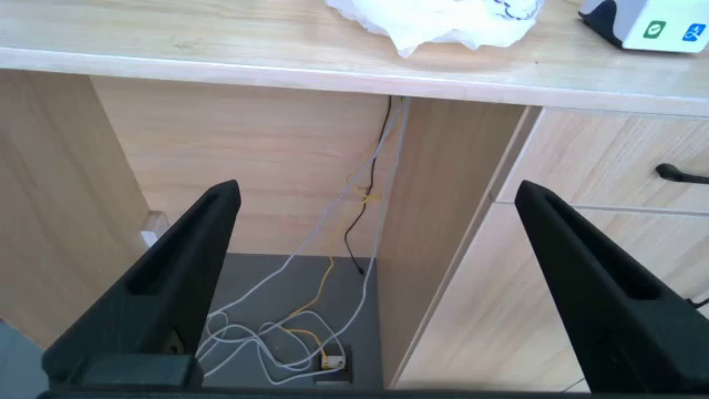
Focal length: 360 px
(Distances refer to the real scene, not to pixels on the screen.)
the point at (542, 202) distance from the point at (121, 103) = 103.6 cm
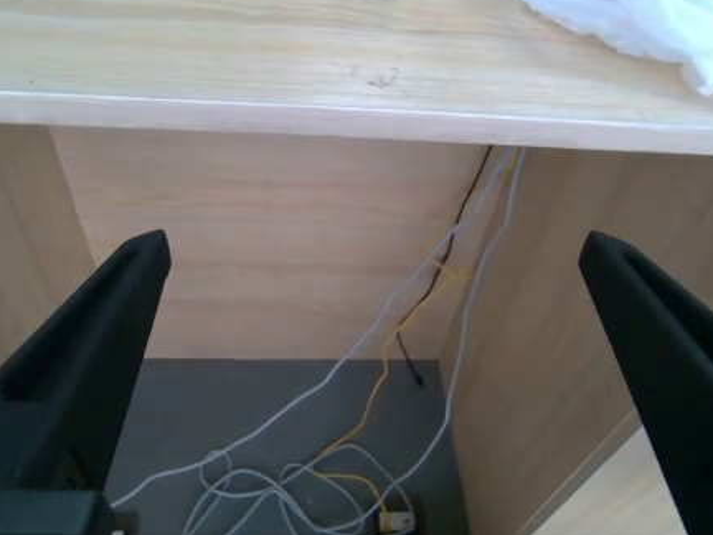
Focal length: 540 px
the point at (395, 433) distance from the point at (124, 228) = 69.6 cm
